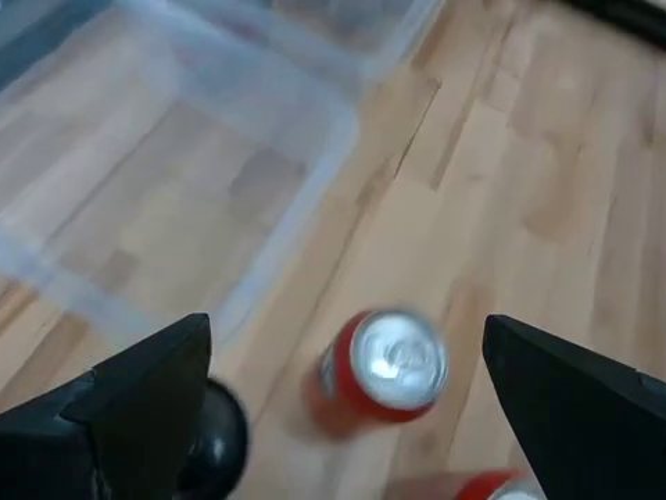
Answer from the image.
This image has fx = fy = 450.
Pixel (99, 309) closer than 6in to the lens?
Nope

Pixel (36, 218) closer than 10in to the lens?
Nope

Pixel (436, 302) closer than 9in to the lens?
Nope

